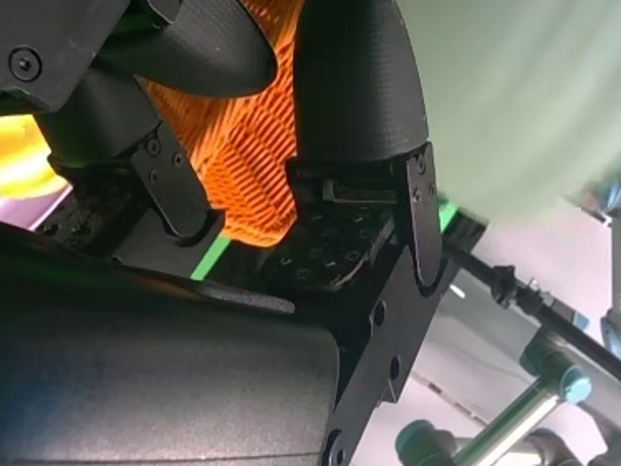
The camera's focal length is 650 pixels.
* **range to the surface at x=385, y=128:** 10 cm
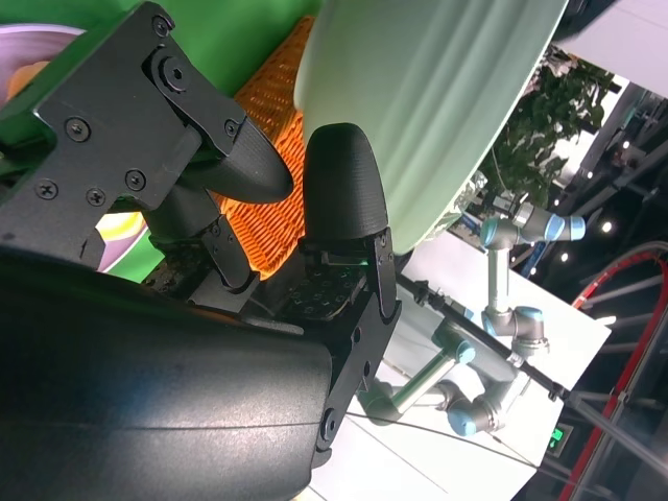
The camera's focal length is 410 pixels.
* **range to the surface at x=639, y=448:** 87 cm
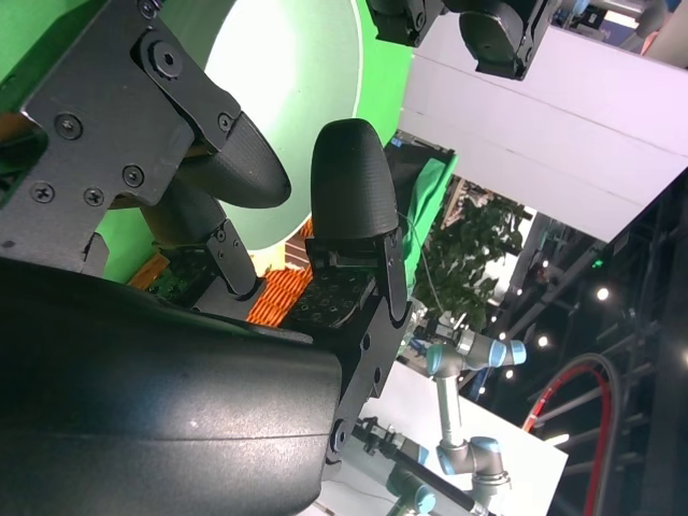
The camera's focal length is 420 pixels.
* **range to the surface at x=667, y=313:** 374 cm
